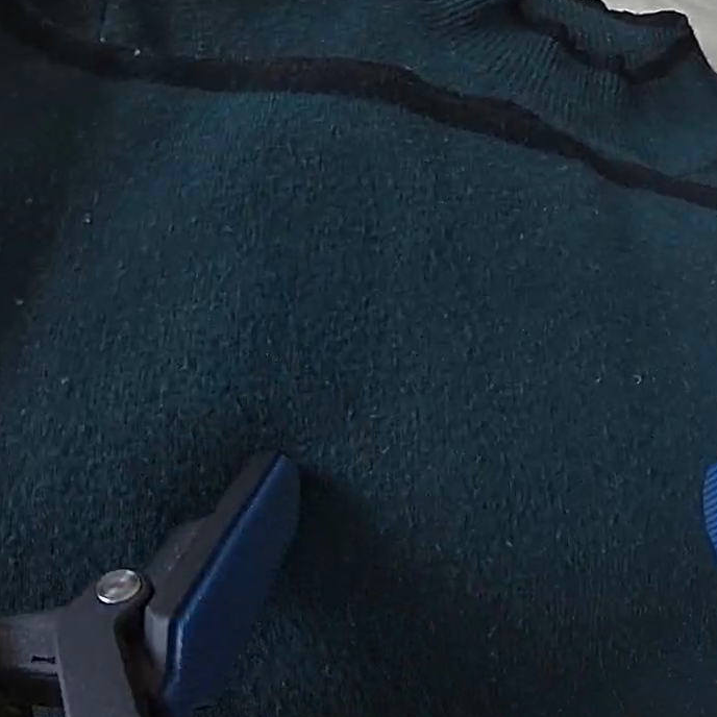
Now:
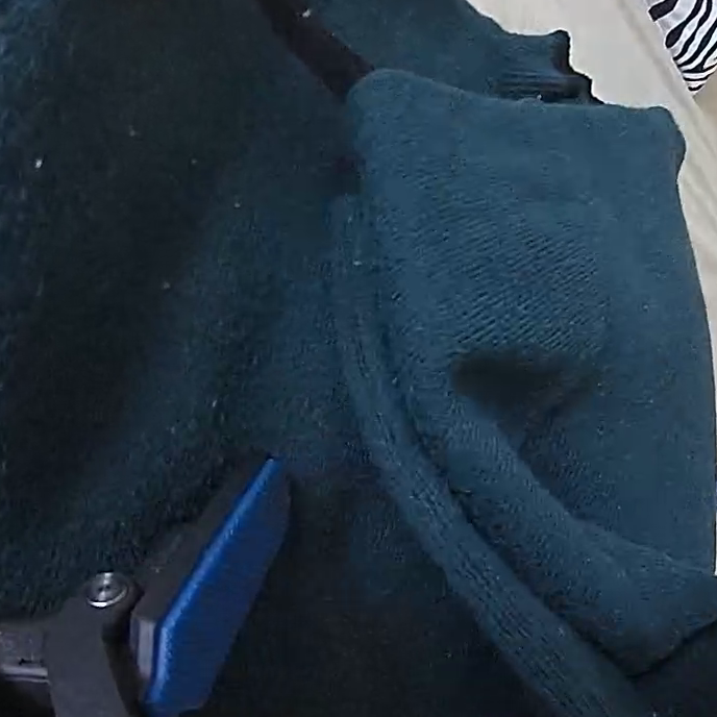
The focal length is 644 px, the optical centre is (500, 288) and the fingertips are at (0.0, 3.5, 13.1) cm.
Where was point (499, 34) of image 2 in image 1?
out of view
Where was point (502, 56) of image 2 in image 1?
out of view
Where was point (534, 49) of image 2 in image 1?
out of view
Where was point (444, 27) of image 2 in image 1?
[332, 4]
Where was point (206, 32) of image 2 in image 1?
[27, 110]
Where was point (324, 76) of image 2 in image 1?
[181, 82]
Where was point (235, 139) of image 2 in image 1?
[71, 176]
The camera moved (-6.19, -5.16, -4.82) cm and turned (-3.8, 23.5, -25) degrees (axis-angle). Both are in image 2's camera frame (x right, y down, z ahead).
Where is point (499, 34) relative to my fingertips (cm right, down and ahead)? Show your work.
Same point in image 1: out of view, so can't triangulate
Estimated depth ≈ 23.9 cm
Right of the camera ≈ 0.0 cm
Down from the camera ≈ -9.9 cm
From the fingertips = (right, down, depth) − fingertips = (0.0, -9.9, 23.9) − (0.0, 3.5, 13.1) = (0.0, -13.4, 10.8) cm
If I closed now, would that point be between the fingertips? no
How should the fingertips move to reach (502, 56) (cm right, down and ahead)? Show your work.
Same point in image 1: out of view, so can't triangulate
Estimated depth ≈ 23.9 cm
Right of the camera ≈ 0.1 cm
Down from the camera ≈ -9.0 cm
From the fingertips = (right, down, depth) − fingertips = (0.1, -9.0, 23.9) − (0.0, 3.5, 13.1) = (0.1, -12.5, 10.8) cm
If I closed now, would that point be between the fingertips? no
